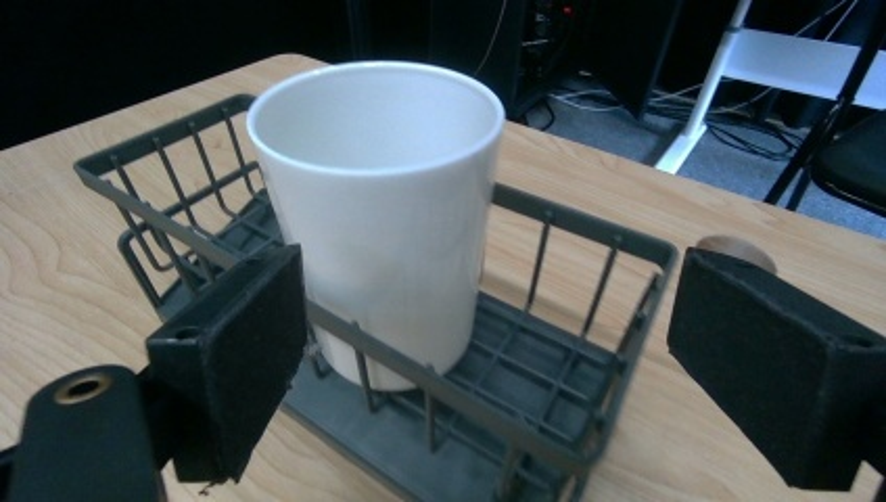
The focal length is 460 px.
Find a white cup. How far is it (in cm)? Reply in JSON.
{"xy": [377, 132], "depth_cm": 16.8}
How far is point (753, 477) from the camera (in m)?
0.199
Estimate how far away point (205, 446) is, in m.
0.063
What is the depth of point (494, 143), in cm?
12.3
